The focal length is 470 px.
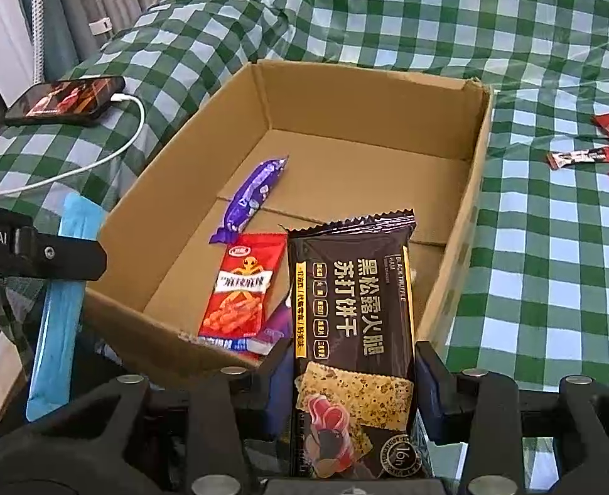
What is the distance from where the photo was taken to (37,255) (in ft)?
0.533

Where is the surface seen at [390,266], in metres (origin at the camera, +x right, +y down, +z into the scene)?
(0.027, 0.006, 0.149)

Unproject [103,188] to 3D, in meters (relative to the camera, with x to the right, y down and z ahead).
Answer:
(-0.209, -0.060, 0.453)

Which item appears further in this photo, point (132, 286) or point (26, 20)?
point (26, 20)

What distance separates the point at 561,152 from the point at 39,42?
90.7 cm

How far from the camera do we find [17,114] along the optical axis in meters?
0.468

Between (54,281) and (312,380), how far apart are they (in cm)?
13.3

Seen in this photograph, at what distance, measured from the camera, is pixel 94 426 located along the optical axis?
0.264ft

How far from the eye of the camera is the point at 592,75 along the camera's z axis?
570mm

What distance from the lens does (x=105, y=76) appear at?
490 mm

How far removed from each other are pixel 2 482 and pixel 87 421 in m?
0.029

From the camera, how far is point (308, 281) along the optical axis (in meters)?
0.152

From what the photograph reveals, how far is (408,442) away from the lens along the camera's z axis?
117mm

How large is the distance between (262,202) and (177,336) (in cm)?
23.0

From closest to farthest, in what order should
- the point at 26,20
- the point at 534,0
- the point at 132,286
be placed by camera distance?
the point at 132,286 < the point at 534,0 < the point at 26,20

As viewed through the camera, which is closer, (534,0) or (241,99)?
(241,99)

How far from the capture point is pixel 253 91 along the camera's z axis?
0.541 meters
